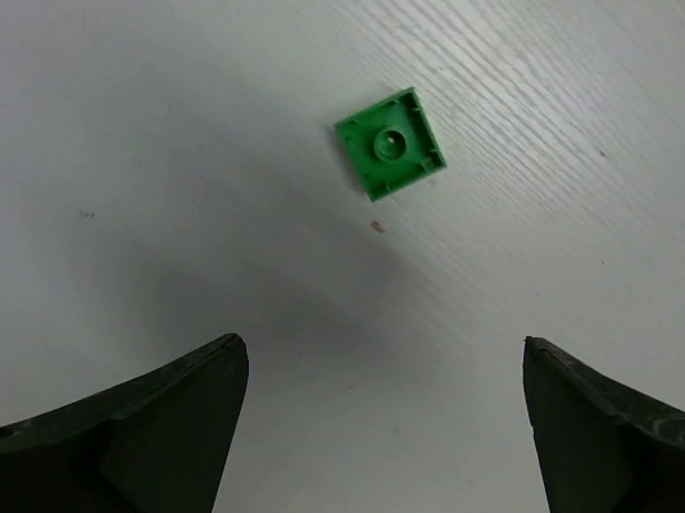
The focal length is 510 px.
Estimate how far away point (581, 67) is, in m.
0.202
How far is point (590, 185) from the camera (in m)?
0.219
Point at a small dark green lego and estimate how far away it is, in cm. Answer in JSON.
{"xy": [389, 141], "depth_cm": 19.0}
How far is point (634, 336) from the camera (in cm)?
24.7
